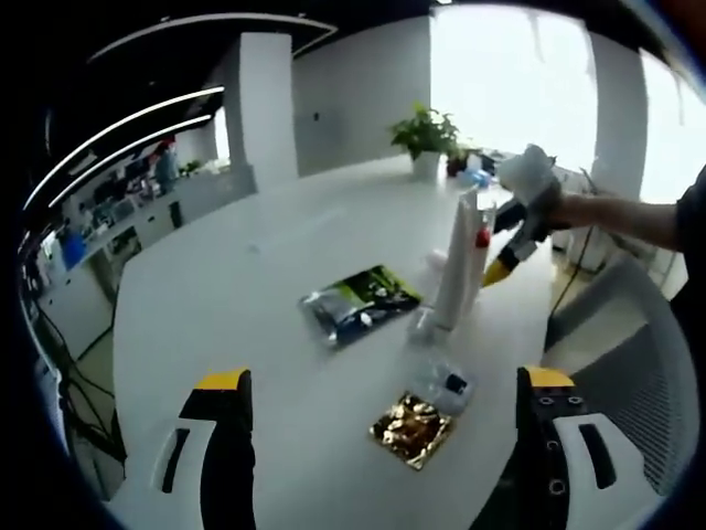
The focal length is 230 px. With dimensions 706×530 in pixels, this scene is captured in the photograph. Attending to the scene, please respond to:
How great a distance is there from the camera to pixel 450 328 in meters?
0.252

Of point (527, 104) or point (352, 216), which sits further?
point (527, 104)

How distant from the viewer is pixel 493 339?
27.2cm

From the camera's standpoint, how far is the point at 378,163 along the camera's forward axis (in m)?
1.345

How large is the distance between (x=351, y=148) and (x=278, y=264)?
2.725 metres

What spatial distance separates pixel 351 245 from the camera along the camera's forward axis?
48.8 cm

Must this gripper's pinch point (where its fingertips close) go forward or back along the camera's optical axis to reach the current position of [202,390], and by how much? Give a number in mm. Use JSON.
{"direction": "back", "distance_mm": 55}

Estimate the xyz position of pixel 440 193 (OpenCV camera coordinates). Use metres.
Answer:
(0.234, -0.283, 0.792)

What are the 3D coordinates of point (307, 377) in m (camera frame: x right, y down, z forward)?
(-0.079, 0.121, 0.243)

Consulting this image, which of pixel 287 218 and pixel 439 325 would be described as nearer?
pixel 439 325

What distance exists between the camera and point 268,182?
8.104 ft

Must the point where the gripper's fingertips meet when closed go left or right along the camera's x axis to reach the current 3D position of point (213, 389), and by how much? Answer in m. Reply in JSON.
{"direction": "left", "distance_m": 0.067}

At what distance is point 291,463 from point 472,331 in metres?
0.267

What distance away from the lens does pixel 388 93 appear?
2.064 metres

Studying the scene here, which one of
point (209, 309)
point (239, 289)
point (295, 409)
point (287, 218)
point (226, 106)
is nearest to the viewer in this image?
point (295, 409)

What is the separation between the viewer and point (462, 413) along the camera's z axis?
197mm

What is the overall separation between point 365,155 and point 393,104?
0.748 metres

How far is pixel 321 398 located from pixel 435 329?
0.546 ft

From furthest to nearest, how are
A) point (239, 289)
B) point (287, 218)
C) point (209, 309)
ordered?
point (287, 218) > point (239, 289) > point (209, 309)

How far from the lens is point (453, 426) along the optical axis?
18.6 cm

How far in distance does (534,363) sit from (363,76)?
3.016 m

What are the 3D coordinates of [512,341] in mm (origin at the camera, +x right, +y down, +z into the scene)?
(182, 92, 264)

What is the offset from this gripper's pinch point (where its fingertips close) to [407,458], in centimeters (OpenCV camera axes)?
(3.2, 12.0, 3.9)

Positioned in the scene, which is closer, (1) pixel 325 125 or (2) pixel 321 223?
(2) pixel 321 223

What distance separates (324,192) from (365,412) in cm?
80.8

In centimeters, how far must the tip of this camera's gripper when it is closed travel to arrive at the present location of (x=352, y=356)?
15.4

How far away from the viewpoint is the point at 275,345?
28.1 centimetres
